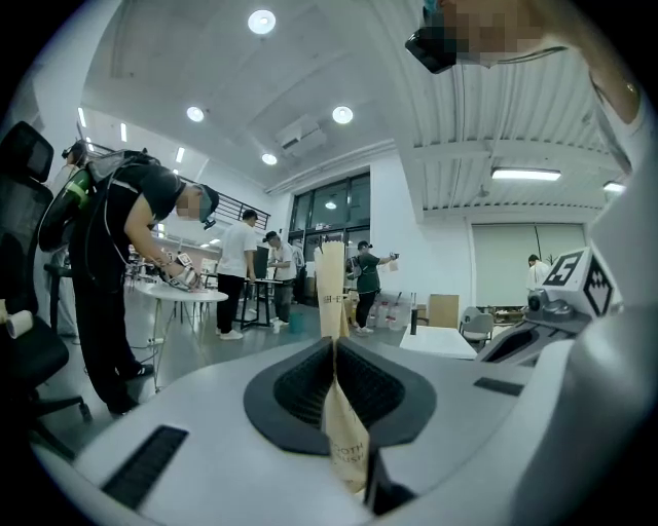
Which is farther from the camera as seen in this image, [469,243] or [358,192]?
[358,192]

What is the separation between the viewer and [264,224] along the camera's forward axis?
5.884 meters

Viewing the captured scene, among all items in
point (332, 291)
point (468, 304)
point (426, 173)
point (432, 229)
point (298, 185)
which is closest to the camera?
point (332, 291)

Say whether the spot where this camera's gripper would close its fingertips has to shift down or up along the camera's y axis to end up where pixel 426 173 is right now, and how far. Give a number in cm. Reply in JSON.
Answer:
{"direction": "up", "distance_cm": 143.4}

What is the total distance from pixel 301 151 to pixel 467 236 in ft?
16.951

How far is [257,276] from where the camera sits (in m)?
2.040

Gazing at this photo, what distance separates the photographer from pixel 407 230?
3.318 metres

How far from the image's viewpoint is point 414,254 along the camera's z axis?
10.392ft

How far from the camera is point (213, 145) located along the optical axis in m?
3.922

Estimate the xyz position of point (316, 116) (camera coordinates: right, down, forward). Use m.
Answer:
(-0.371, -3.936, 3.312)

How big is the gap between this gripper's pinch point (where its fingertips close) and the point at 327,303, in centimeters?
2.4

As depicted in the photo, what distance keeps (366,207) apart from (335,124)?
2.585m

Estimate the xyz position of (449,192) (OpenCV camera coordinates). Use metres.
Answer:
(2.240, -1.268, 2.328)

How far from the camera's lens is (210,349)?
1.187m

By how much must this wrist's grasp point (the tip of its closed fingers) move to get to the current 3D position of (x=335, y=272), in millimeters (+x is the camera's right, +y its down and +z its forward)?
(-4, -44, 4)

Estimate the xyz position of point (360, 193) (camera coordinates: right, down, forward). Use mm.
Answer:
(948, -2073, 4528)

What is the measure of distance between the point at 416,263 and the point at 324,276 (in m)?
3.550

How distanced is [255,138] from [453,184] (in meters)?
5.845

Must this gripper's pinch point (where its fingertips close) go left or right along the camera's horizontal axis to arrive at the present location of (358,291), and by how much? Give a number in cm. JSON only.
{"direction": "right", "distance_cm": 50.5}

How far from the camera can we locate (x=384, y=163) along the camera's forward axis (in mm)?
3823

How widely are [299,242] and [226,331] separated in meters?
4.192

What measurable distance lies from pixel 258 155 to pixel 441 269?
680.7cm

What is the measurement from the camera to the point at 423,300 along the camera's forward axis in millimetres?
2900

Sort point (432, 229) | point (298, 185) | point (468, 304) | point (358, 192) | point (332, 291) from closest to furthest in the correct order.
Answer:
1. point (332, 291)
2. point (468, 304)
3. point (432, 229)
4. point (358, 192)
5. point (298, 185)

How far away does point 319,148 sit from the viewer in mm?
4524

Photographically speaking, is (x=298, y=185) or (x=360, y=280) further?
(x=298, y=185)

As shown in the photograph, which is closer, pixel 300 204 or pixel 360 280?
pixel 360 280
